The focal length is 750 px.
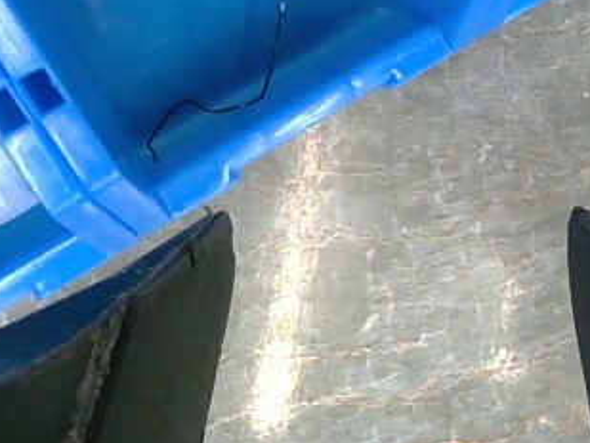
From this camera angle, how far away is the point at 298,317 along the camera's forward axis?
37.0 cm

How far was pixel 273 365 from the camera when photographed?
14.73 inches

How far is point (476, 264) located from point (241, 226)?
12.5 centimetres

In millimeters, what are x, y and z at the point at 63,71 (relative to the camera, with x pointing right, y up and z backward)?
(-67, 44, -227)

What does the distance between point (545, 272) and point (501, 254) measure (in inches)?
1.22

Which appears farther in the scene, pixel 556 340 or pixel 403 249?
pixel 556 340

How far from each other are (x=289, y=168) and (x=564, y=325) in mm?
186

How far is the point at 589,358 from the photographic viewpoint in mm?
127

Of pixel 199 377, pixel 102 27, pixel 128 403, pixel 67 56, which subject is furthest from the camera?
pixel 102 27

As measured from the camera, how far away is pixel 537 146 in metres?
0.379

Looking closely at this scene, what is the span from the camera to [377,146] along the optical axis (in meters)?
0.357

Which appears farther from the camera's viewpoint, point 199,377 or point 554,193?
point 554,193

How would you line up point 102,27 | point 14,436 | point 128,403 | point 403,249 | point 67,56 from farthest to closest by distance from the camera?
point 403,249
point 102,27
point 67,56
point 128,403
point 14,436

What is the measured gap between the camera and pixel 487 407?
0.414 metres

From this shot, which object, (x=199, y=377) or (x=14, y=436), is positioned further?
(x=199, y=377)

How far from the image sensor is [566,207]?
39.3 centimetres

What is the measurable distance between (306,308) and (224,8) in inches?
5.76

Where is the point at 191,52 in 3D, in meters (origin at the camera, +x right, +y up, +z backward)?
(-0.043, 0.072, -0.320)

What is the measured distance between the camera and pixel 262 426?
1.251 feet

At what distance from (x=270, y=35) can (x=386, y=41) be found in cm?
5.6

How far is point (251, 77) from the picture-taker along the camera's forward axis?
32.5 cm

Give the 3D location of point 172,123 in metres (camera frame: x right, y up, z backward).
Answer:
(-0.050, 0.042, -0.320)

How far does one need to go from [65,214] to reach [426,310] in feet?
0.706
